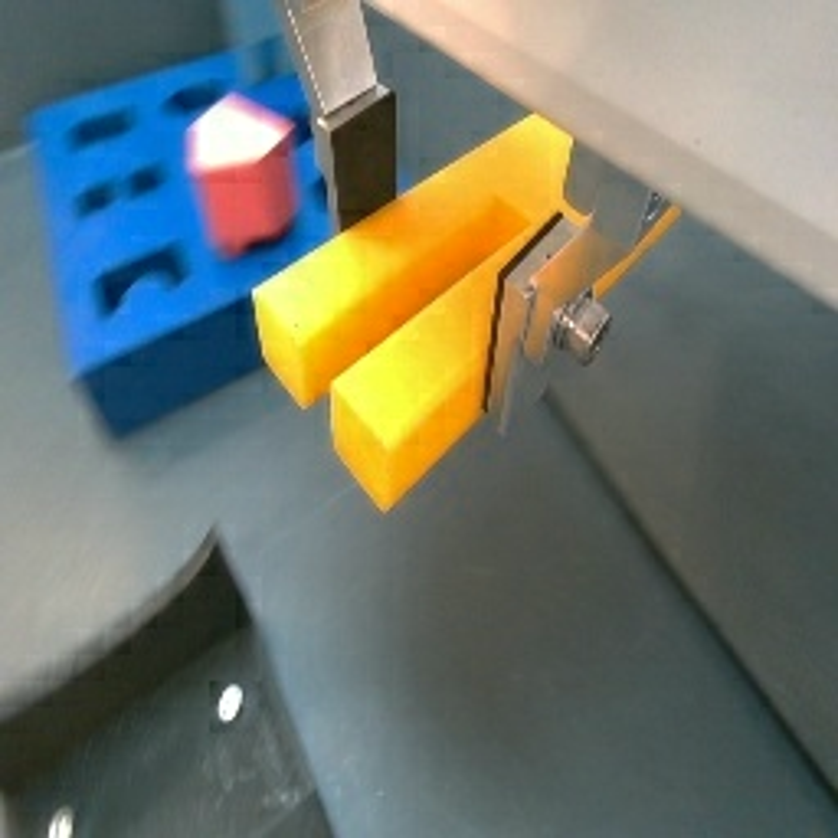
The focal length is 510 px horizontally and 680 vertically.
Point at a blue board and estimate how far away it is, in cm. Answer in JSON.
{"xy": [155, 322], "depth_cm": 29.7}
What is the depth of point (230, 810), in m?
0.23
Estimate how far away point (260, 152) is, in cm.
28.9
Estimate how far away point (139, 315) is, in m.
0.30
